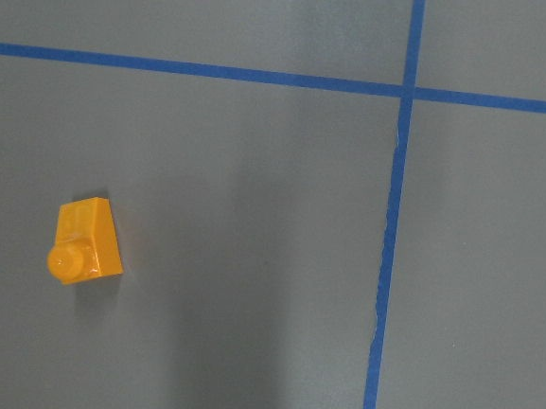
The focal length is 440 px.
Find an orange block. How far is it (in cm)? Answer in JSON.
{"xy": [83, 255], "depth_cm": 31.6}
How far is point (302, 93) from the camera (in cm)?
36.1
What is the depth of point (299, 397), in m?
0.355
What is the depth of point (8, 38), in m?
0.371
